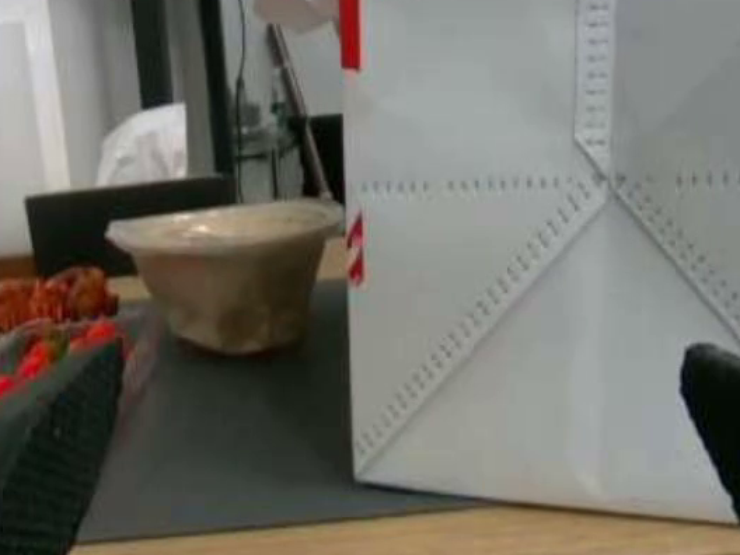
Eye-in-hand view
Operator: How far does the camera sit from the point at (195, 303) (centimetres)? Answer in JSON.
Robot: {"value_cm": 41.1}
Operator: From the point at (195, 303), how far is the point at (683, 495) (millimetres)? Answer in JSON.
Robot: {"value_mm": 285}
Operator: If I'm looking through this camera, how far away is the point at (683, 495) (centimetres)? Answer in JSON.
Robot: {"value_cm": 22.2}
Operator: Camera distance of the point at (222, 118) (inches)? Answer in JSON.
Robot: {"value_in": 56.2}
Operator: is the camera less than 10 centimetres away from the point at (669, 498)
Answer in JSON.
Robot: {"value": false}
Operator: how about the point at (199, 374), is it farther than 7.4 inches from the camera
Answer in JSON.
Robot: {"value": true}
